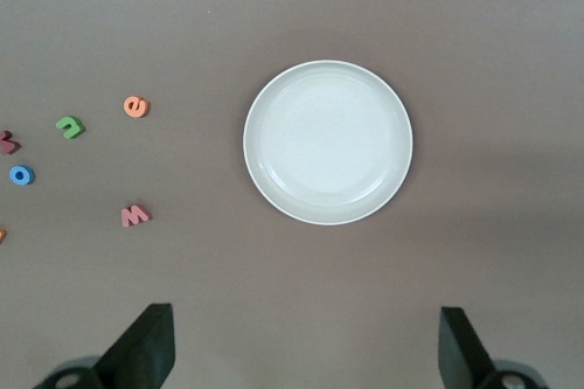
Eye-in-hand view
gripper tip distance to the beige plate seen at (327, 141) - 15.5 in
